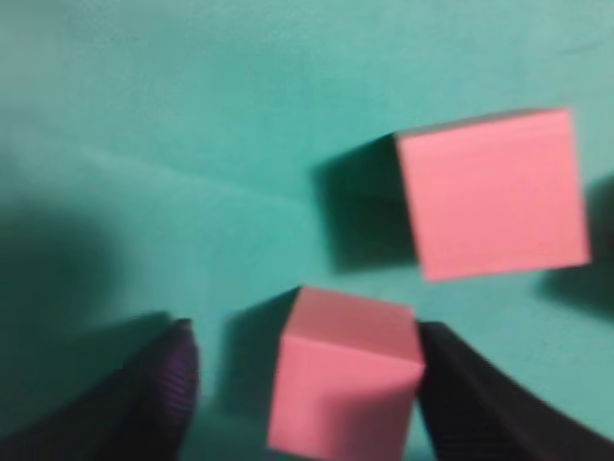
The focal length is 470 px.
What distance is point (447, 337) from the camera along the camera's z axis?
10.5 centimetres

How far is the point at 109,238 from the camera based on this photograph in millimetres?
137

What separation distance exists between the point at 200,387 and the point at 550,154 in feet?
0.38

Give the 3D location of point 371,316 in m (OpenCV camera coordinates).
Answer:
(0.016, 0.026, 0.119)

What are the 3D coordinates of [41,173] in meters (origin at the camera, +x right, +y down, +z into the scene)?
(-0.076, -0.011, 0.135)

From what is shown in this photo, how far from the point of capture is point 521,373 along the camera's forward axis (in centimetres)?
12.8

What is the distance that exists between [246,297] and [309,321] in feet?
0.10

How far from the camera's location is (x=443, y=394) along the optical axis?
99mm

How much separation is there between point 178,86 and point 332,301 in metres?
0.07

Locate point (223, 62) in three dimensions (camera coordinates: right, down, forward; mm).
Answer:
(-22, -38, 120)

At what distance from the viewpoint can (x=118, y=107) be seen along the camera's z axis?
0.13 m

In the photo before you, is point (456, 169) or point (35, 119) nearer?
point (456, 169)

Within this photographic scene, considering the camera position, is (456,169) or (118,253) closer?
(456,169)

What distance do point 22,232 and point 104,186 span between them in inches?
1.22

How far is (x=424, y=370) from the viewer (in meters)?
0.11

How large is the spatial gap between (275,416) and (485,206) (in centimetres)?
6.5

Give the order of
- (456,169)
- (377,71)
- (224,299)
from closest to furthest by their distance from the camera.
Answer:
(456,169)
(377,71)
(224,299)

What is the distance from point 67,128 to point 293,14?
0.07 m

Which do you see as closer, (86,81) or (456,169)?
(456,169)

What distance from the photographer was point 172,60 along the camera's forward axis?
0.12 m

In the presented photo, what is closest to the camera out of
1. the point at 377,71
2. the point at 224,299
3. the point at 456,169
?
the point at 456,169

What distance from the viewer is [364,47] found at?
0.11m

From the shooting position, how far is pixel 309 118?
0.394 ft
